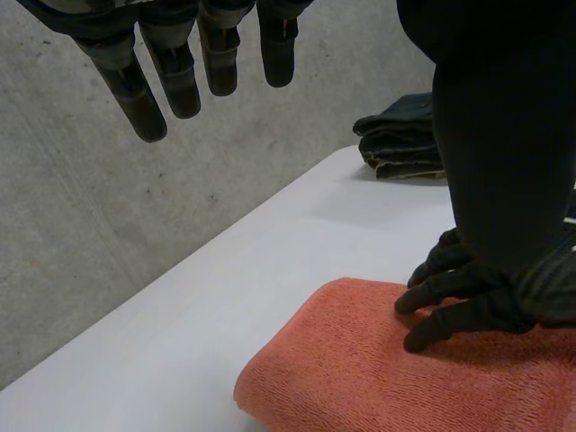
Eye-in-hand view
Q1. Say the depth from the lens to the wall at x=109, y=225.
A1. Approximately 61.5 centimeters.

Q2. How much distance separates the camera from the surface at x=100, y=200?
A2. I'd estimate 60.3 centimeters.

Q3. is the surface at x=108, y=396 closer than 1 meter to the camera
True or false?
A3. true

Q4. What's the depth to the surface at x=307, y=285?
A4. About 47.0 centimeters from the camera.

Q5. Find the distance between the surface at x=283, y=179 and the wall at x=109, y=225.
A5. The distance is about 41.7 centimeters.

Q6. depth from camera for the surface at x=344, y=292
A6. Estimated at 34.1 centimeters.

